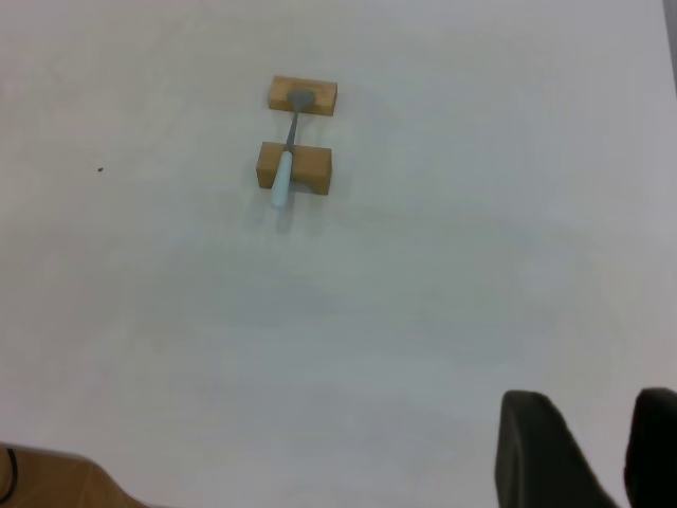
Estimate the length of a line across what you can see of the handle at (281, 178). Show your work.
True size ≈ 4.9 cm
Opposite edges: (277, 208), (286, 151)
Size in the image = √((286 - 277)² + (208 - 151)²) = 58 px
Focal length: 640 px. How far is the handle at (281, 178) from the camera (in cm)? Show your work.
Distance from the camera = focal length · true size / size in the image = 640 · 4.9 / 58 = 54.1 cm
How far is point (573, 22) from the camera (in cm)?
66.6
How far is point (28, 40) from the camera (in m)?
0.647
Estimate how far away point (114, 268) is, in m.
0.525
